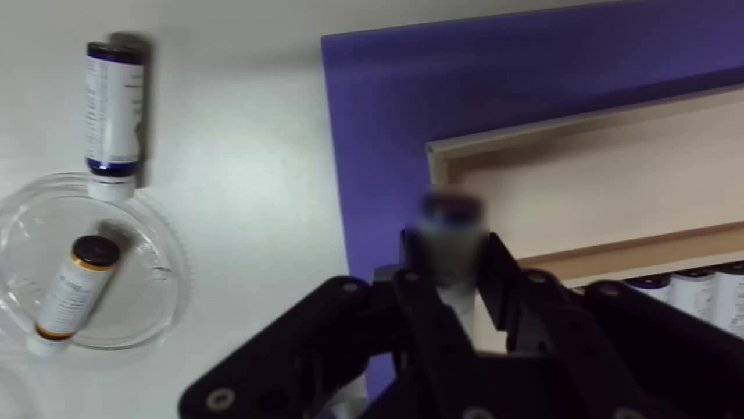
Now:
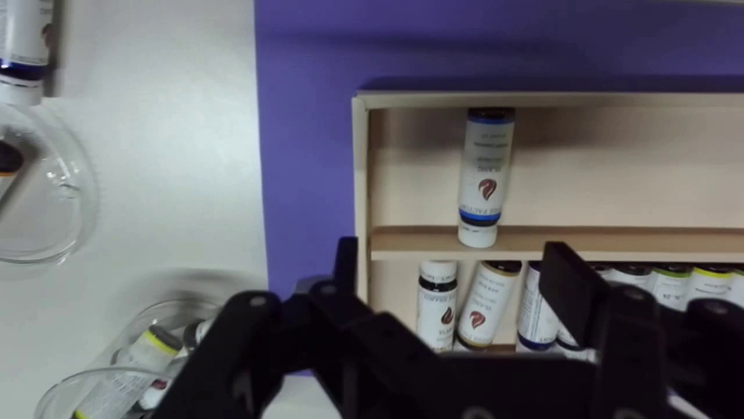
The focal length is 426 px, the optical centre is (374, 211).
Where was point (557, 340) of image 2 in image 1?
hidden
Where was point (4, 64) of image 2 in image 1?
[103, 165]
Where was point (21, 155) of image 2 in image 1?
[117, 247]
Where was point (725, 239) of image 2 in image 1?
out of view
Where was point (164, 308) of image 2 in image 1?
hidden
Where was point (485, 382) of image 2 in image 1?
on the gripper
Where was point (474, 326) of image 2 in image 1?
hidden
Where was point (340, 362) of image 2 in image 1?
on the gripper
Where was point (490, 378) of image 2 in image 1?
on the gripper
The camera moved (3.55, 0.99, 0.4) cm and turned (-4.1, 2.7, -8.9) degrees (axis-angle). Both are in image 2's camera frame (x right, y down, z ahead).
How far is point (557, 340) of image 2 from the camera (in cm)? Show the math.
In image 1: hidden, so can't triangulate
Estimated depth ≈ 27.7 cm
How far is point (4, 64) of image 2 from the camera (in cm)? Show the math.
In image 1: (103, 165)
Lens distortion: small
Corrected for the turn = (103, 165) rotated by (4.1, -2.7, 8.9) degrees = (83, 87)
Parallax in x = 83 - 4 = 79 px
Pixels from centre = 83 - 374 = -291 px
Depth = (focal length * move right - pixels from centre * move ahead) / parallax = (426 * 3.55 - (-291) * 0.4) / 79 = (1512.3 - (-116.4)) / 79 = 1628.7 / 79 = 20.6 cm
